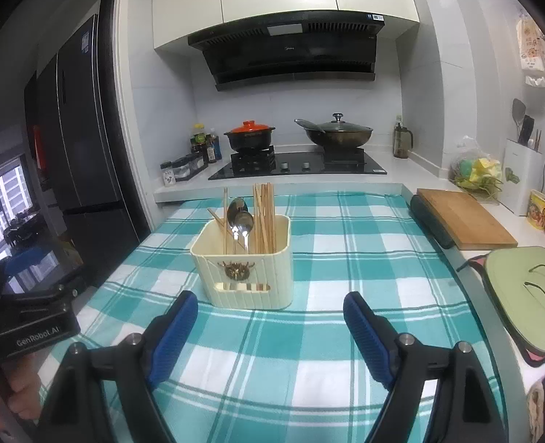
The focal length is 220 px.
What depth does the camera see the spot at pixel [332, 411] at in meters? 0.200
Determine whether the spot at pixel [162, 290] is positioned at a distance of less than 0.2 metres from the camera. No.
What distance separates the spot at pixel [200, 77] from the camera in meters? 1.136
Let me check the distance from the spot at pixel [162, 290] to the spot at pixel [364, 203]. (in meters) 0.641
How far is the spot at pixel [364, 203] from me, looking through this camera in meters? 0.696
